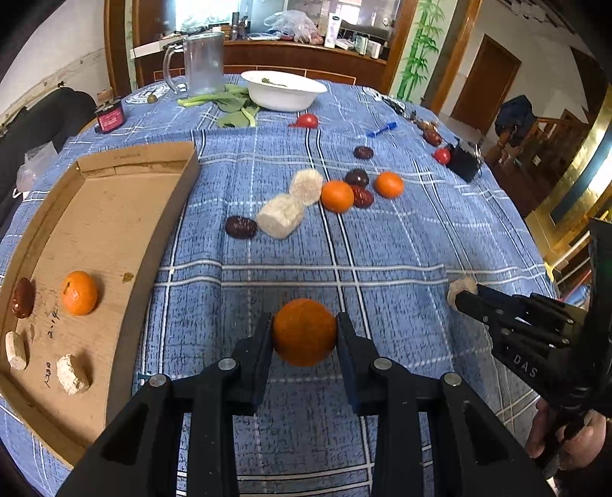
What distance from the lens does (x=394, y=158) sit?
0.31 meters

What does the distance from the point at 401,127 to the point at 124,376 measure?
21.30 inches

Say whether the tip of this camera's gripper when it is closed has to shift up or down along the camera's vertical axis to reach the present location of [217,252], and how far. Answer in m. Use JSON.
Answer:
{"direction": "up", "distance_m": 0.038}

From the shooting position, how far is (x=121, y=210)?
190 millimetres

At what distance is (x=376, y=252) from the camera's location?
0.21m

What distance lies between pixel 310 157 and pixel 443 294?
0.722 feet

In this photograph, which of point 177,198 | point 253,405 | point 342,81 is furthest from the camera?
point 342,81

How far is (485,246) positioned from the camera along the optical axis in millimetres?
240

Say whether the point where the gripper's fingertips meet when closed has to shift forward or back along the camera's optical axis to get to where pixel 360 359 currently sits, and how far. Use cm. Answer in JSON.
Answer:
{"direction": "back", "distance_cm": 5.2}

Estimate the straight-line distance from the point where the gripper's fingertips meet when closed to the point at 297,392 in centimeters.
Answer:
5.3

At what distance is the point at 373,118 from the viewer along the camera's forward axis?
39.1 centimetres

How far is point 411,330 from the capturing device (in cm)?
16.9

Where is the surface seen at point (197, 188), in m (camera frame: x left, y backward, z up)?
(0.114, -0.222, 0.073)

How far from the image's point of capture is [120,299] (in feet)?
0.47

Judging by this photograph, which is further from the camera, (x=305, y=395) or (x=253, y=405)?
(x=305, y=395)

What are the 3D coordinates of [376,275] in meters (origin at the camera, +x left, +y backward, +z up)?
(-0.061, -0.194, -0.016)

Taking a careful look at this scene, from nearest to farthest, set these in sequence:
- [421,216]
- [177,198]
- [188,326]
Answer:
[188,326] < [177,198] < [421,216]

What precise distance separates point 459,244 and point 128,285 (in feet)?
1.10

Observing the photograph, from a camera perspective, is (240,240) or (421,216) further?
(421,216)

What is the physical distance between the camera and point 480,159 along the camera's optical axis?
0.29 m

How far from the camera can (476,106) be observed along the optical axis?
2.83 meters

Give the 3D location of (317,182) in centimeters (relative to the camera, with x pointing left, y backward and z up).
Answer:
(-1.1, -21.3, 7.0)

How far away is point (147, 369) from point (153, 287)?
66mm

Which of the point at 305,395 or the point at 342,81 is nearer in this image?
the point at 305,395

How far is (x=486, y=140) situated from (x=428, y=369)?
16.479 feet

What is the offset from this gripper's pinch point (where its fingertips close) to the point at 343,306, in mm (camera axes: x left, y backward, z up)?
(-30, -44, -3)

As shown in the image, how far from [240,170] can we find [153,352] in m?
0.20
